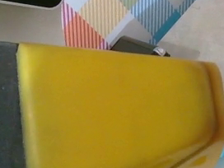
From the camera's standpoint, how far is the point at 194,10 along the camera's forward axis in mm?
705

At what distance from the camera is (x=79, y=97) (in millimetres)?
61

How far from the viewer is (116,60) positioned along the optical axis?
61 mm

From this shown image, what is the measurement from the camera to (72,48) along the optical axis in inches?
2.49

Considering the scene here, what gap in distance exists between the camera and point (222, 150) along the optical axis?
6.4 cm

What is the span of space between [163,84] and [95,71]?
0.042ft

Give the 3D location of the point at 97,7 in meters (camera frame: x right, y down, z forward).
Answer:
(-0.032, -0.170, 0.748)

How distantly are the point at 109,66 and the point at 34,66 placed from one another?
0.049 ft

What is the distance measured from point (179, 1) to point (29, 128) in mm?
794

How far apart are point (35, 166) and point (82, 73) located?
0.020 meters

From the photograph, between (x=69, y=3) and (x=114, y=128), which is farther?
(x=69, y=3)

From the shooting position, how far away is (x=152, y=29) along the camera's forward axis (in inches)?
31.59

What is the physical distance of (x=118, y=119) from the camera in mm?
59

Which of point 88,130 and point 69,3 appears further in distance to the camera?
point 69,3

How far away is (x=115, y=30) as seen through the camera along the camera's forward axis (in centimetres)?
77.4

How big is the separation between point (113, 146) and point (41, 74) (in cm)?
2.0

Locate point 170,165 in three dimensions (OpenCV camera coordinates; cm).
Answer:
(1.2, 1.6, 6.3)

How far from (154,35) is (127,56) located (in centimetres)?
76.3

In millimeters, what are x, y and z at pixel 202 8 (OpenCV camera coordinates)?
(188, -155, 683)

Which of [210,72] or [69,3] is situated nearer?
[210,72]

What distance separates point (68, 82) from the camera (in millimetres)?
62
